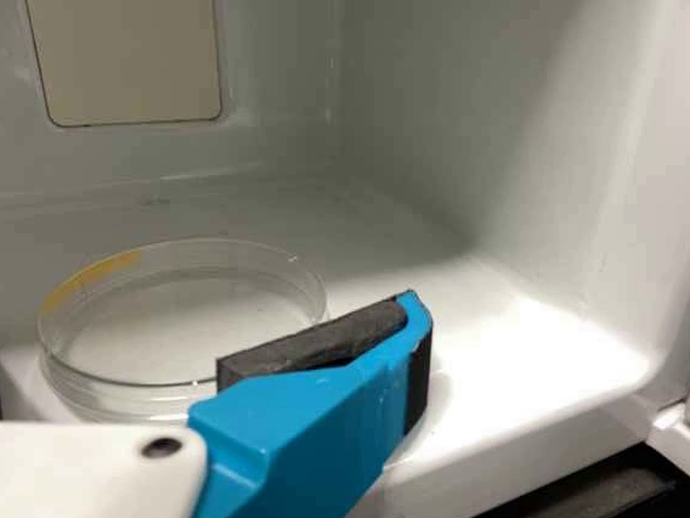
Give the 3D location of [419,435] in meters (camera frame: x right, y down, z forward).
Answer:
(0.023, 0.054, 0.169)

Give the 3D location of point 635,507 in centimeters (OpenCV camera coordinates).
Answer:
(10.7, 9.2, 20.5)

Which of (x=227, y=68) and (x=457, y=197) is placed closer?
(x=457, y=197)

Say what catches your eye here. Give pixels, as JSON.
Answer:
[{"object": "clear petri dish", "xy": [176, 327]}]

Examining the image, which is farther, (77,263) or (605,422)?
(77,263)

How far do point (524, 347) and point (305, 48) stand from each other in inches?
9.92

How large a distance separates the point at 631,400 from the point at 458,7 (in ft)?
0.621

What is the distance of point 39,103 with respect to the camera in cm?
30.8

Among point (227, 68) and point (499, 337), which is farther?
point (227, 68)

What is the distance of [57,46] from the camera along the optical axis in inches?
11.84

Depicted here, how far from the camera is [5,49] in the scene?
0.951ft

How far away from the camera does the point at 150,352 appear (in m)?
0.201

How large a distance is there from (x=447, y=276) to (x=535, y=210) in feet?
0.162

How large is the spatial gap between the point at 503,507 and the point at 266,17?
11.95 inches

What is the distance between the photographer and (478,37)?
0.254 metres

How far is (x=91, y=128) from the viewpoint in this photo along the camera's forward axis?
0.325m

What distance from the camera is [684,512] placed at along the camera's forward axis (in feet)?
0.698

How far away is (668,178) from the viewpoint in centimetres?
18.2
